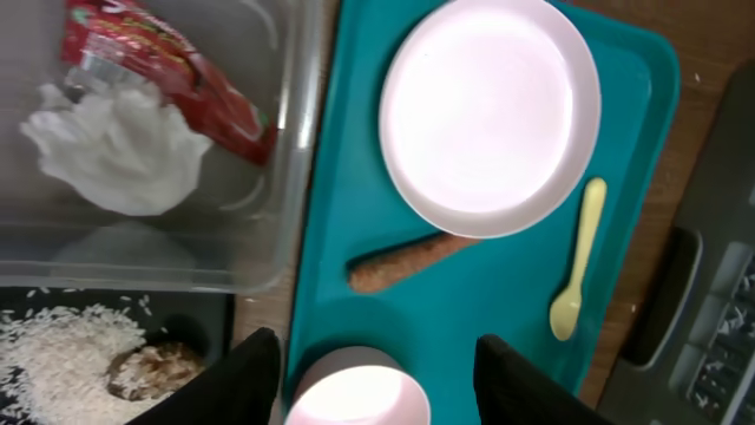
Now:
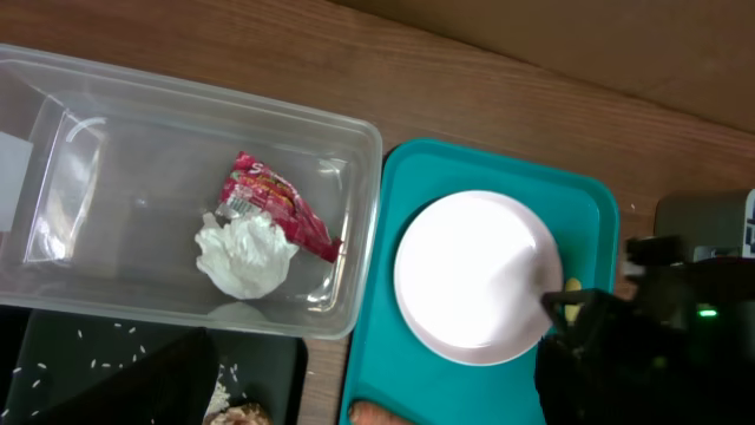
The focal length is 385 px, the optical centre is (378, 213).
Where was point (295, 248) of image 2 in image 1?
[206, 141]
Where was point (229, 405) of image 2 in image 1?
[145, 342]
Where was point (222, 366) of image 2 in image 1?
[126, 298]
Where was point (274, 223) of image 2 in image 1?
[166, 102]
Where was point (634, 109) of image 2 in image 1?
out of view
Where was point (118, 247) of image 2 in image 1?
out of view
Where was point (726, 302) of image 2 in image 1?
moved
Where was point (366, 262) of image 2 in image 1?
[302, 175]
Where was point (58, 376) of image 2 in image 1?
out of view
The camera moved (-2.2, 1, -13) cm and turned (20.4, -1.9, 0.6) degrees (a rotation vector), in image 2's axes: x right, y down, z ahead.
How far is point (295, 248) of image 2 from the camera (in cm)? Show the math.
Same point in image 1: (206, 141)
Lens distortion: small
Corrected for the turn = (206, 141) rotated by (-20.4, 1.9, -0.6) degrees = (221, 281)
Disparity in x = 221 − 295 = -74 px
Pixels from centre = 221 − 378 = -157 px
Depth = (focal length × move right − pixels from centre × move ahead) ÷ disparity = (385 × (-2.2) − (-157) × (-13)) ÷ (-74) = (-847 − 2041) ÷ (-74) = -2888 ÷ (-74) = 39.0 cm
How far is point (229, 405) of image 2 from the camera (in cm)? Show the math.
Same point in image 1: (145, 342)
Lens distortion: small
Corrected for the turn = (145, 342) rotated by (-20.4, 1.9, -0.6) degrees = (117, 522)
Disparity in y = 522 − 405 = 117 px
Pixels from centre = 522 − 213 = 309 px
Depth = (focal length × move down − pixels from centre × move ahead) ÷ disparity = (385 × 1 − 309 × (-13)) ÷ 117 = (385 − (-4017)) ÷ 117 = 4402 ÷ 117 = 37.6 cm
